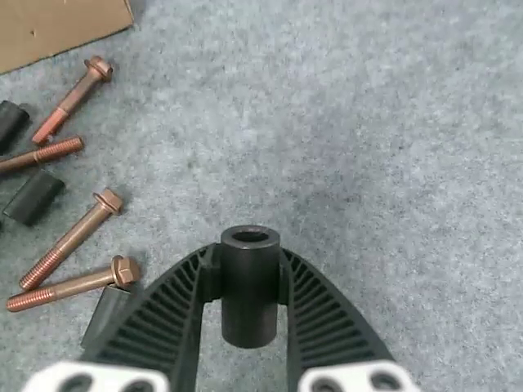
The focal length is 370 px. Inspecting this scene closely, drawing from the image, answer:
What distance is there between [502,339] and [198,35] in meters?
0.297

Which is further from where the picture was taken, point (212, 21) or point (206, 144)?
point (212, 21)

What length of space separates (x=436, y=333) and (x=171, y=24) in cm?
29.2

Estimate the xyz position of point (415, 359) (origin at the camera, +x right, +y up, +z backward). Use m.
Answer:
(0.084, -0.094, -0.212)

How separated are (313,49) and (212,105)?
0.305 feet

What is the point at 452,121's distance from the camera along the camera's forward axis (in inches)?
10.61

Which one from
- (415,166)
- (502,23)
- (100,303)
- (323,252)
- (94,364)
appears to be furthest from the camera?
(502,23)

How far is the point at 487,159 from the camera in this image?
0.849 ft

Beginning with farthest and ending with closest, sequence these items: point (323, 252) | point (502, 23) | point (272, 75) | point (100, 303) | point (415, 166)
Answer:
point (502, 23) → point (272, 75) → point (415, 166) → point (323, 252) → point (100, 303)

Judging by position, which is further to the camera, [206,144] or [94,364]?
[206,144]

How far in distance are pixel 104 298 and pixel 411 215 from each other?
0.636 feet

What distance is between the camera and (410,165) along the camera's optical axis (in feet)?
0.839

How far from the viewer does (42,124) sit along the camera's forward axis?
0.252m

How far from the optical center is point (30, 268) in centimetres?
22.4

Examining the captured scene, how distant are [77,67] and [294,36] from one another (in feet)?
0.550

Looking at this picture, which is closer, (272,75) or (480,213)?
(480,213)

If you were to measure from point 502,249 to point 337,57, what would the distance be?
7.03 inches

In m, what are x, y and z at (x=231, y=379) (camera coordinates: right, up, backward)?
(-0.021, -0.102, -0.206)

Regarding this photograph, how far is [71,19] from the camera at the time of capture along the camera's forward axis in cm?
25.7

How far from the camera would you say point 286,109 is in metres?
0.269

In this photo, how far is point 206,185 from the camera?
246 millimetres

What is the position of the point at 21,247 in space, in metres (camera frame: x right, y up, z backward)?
(-0.153, -0.032, -0.229)

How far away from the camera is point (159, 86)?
27.4cm
